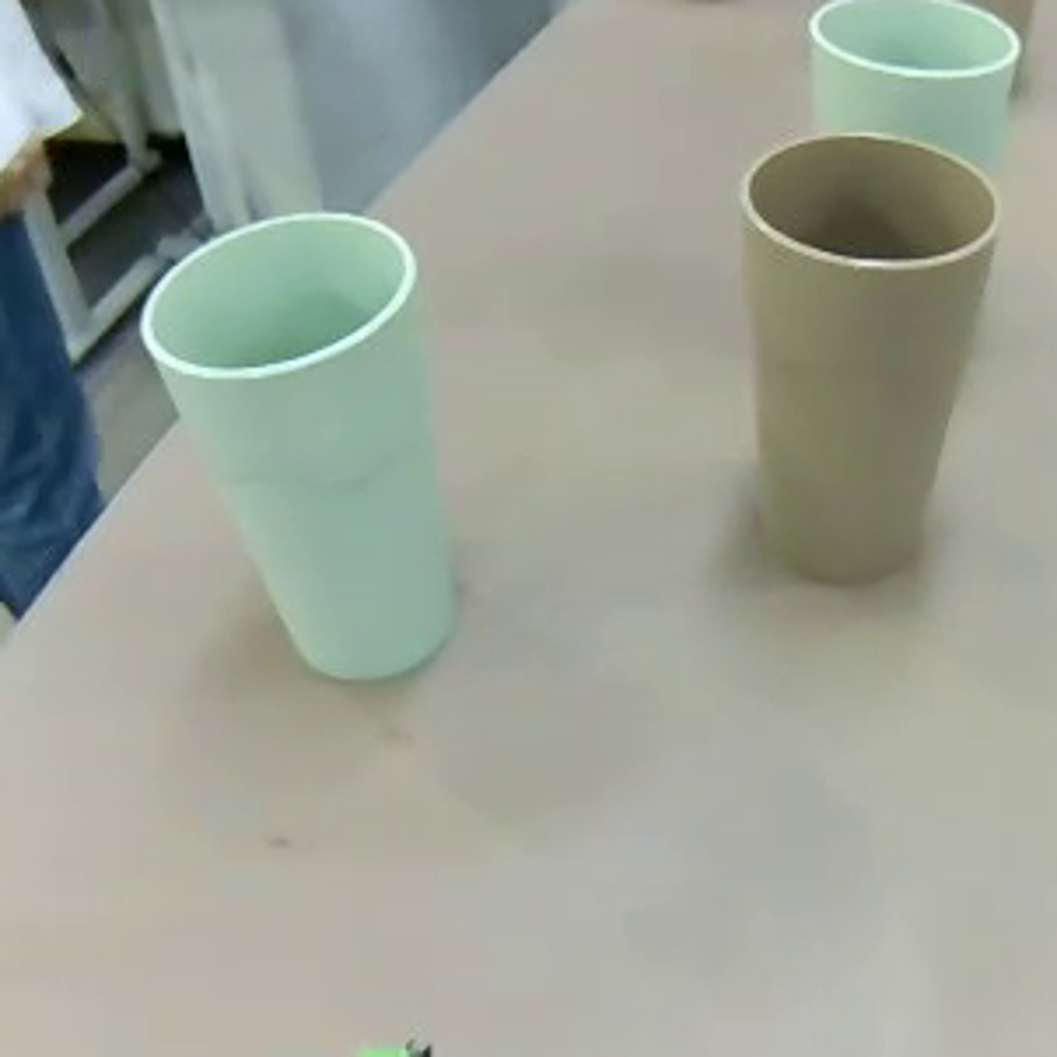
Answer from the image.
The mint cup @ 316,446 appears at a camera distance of 38.1 centimeters.
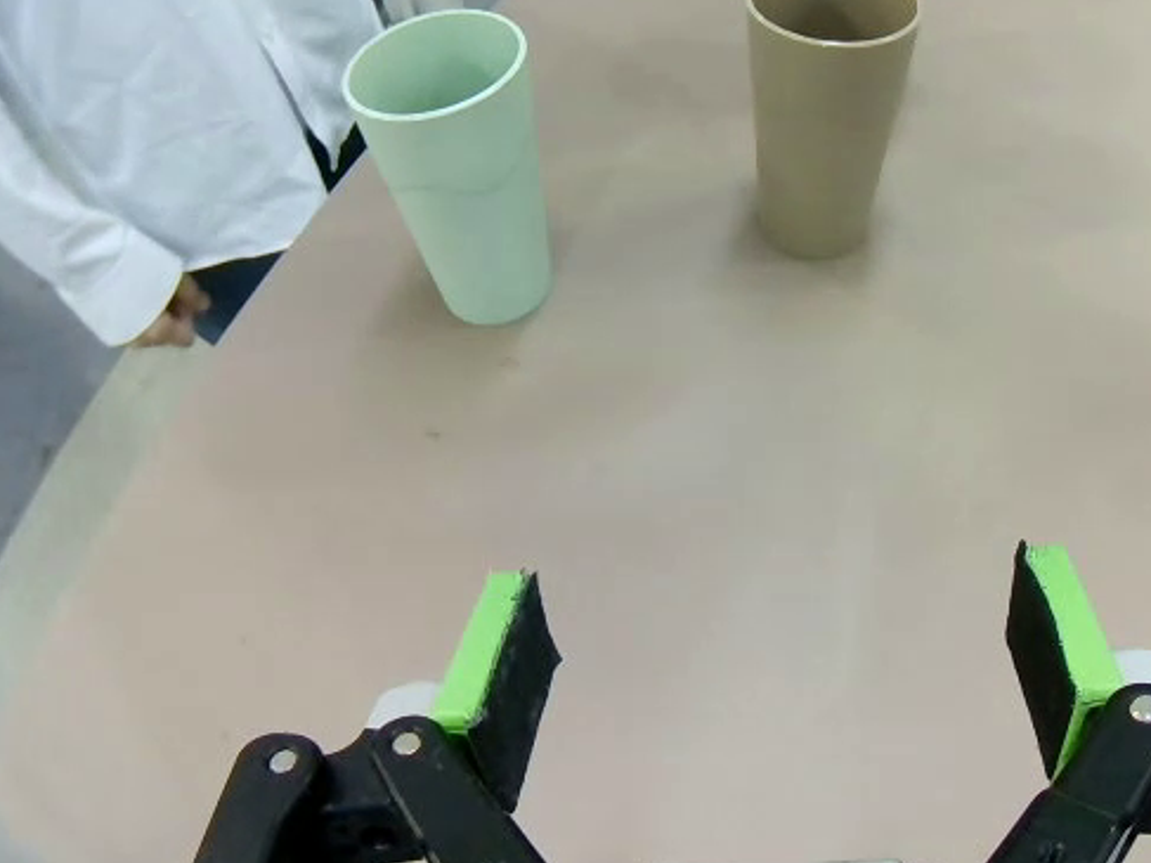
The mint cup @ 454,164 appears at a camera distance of 37.8 centimeters.
